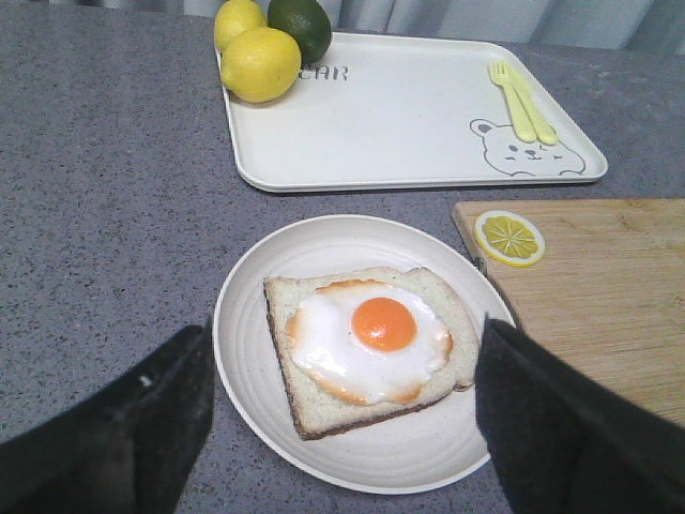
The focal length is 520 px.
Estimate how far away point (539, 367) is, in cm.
8.9
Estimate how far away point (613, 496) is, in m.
0.070
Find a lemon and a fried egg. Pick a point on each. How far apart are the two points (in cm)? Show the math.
Lemon: pixel (505, 235), depth: about 43.2 cm
Fried egg: pixel (365, 337), depth: about 32.8 cm
Difference in the image plane: about 13.5 cm
Depth difference = 43.2 - 32.8 = 10.4 cm
Straight-line distance = sqrt(difference in the image plane^2 + depth difference^2) = sqrt(13.5^2 + 10.4^2) = 17.0 cm
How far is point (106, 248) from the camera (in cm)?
36.8
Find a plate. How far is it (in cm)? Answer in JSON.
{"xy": [417, 452], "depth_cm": 31.0}
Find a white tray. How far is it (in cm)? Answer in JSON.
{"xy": [393, 111], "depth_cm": 55.5}
